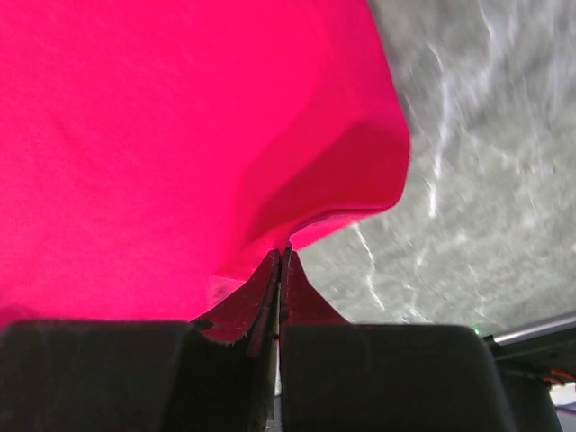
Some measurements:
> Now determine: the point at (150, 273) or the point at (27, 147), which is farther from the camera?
The point at (150, 273).
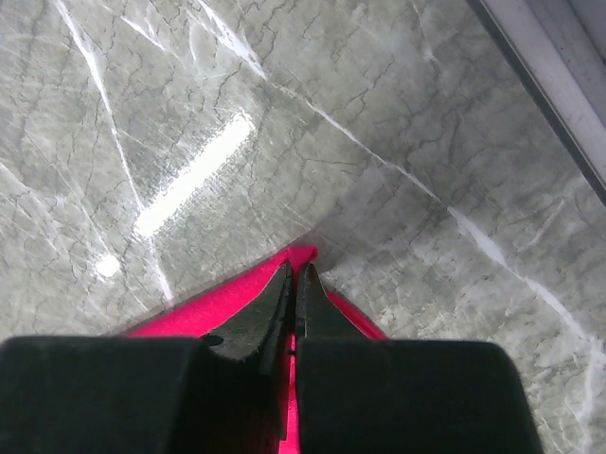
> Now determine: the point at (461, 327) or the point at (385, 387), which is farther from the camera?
The point at (461, 327).
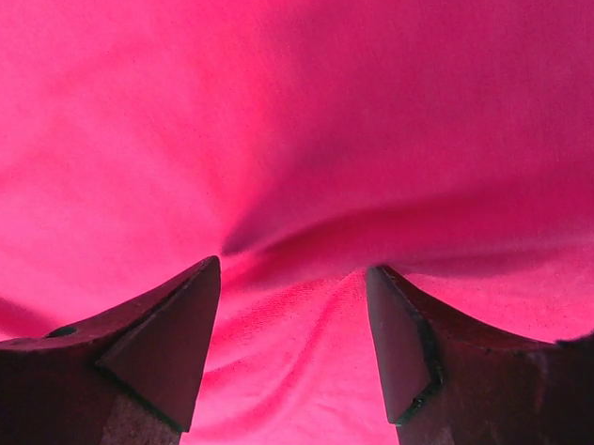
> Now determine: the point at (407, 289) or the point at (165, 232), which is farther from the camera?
The point at (165, 232).
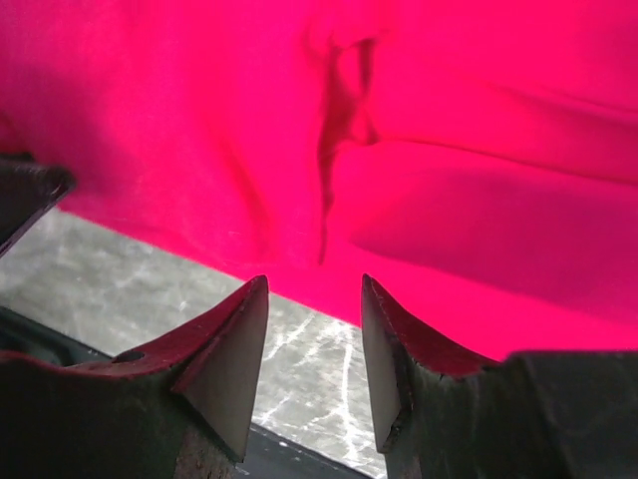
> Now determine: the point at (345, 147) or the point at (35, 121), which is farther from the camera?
The point at (35, 121).
